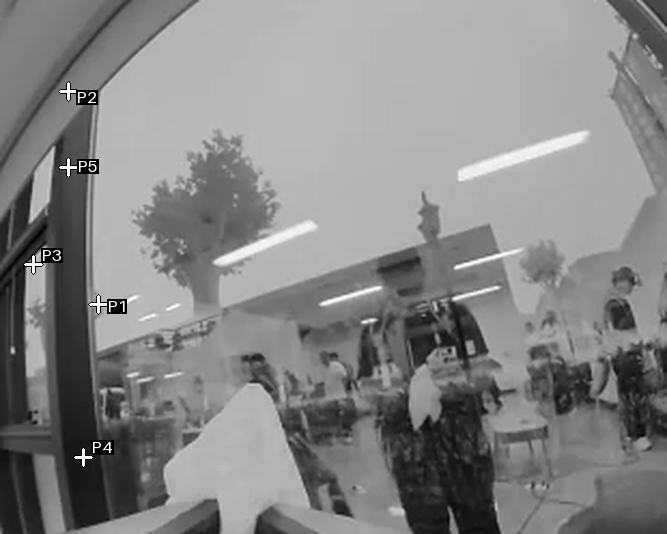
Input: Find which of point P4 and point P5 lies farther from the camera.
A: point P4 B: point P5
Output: B
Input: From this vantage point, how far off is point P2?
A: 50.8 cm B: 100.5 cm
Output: B
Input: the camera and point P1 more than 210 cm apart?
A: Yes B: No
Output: B
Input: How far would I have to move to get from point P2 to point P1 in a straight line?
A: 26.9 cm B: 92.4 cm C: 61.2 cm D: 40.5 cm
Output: B
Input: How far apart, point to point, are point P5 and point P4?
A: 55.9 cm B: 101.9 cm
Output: B
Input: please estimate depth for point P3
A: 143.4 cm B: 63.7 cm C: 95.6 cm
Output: C
